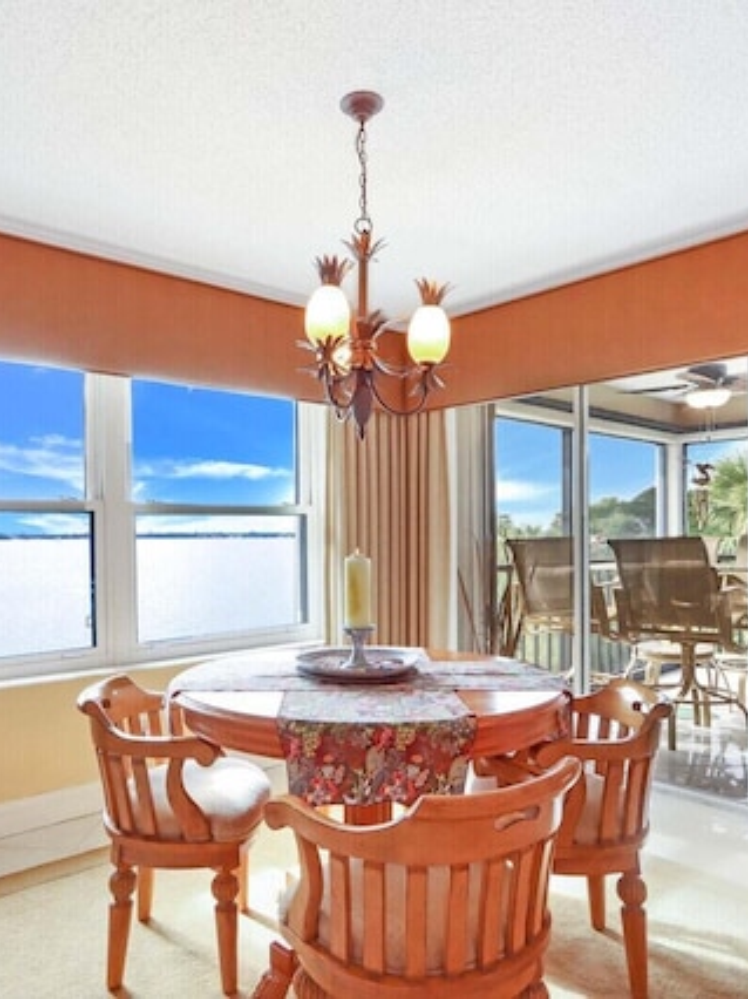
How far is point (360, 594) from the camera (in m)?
2.211
